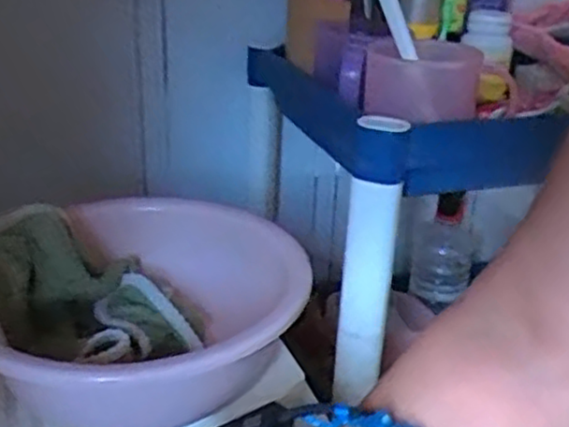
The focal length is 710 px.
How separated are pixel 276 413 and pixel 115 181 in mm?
539

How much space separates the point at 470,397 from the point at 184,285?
0.937 ft

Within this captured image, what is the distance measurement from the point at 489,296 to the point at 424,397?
0.181 ft

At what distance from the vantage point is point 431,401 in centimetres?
32.4

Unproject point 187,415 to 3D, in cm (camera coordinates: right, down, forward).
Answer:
(-5.6, 11.8, 41.8)

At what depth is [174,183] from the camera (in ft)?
2.770

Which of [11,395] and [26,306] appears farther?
[26,306]

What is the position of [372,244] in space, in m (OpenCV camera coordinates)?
(0.064, 0.023, 0.520)

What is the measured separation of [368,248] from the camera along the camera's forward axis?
1.709 feet

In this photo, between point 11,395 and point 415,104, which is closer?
point 11,395

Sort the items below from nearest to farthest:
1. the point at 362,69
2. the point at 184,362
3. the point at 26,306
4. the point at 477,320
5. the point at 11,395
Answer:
the point at 477,320, the point at 184,362, the point at 11,395, the point at 26,306, the point at 362,69

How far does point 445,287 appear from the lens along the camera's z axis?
33.20 inches

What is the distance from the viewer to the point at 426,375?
1.084 ft

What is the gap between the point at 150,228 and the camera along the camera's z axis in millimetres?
558

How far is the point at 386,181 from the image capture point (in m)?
0.501

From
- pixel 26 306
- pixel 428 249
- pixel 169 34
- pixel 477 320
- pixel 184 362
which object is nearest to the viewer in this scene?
pixel 477 320

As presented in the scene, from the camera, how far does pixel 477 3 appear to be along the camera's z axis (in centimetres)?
73.8

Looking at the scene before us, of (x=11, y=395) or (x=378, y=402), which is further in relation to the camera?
(x=11, y=395)

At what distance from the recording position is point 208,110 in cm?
82.5

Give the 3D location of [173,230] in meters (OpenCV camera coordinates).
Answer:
(-0.086, 0.013, 0.557)

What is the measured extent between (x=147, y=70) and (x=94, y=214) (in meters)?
0.253

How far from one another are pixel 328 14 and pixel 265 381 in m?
0.354

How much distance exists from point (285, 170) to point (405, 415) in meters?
0.536
